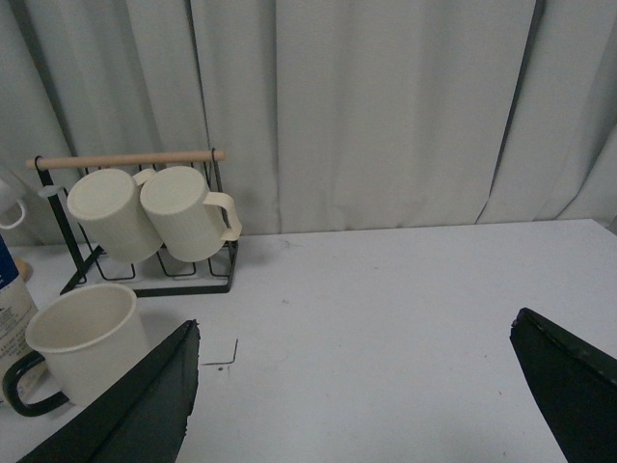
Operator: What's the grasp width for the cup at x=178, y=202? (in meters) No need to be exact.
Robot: 0.08 meters
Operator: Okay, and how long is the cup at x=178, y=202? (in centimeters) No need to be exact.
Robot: 12 centimeters
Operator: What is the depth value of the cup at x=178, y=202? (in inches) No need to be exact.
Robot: 17 inches
